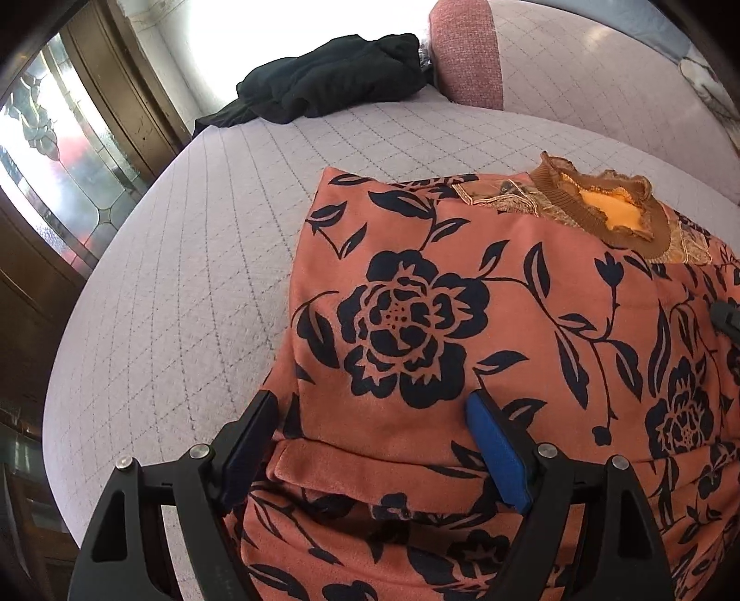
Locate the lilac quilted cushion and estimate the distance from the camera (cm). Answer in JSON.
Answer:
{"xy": [194, 287], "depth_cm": 20.0}

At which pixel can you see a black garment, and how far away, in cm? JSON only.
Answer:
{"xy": [323, 78], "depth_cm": 27.0}

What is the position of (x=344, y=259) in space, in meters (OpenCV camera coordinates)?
(-0.013, -0.031, 0.151)

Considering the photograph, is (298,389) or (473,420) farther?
(298,389)

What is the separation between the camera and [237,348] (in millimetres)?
161

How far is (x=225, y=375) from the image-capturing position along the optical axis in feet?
0.500

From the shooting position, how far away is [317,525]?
0.089 m

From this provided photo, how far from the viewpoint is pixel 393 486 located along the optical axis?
0.094 metres

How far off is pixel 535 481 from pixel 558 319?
83mm

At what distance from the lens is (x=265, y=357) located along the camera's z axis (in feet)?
0.505

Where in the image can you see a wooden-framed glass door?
[69,153]

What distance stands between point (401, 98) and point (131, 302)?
1.366 ft

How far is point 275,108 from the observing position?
32.4 cm

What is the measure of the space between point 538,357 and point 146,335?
275 millimetres

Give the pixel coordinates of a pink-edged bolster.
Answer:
[467, 55]

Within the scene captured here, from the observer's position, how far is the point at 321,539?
0.274 ft

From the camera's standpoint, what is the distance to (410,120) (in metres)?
0.279

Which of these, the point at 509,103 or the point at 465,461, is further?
the point at 509,103

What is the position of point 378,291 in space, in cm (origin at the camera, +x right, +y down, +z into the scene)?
(0.5, -1.2, 13.7)

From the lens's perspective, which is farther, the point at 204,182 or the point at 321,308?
the point at 204,182

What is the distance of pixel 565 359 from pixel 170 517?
9.25 inches
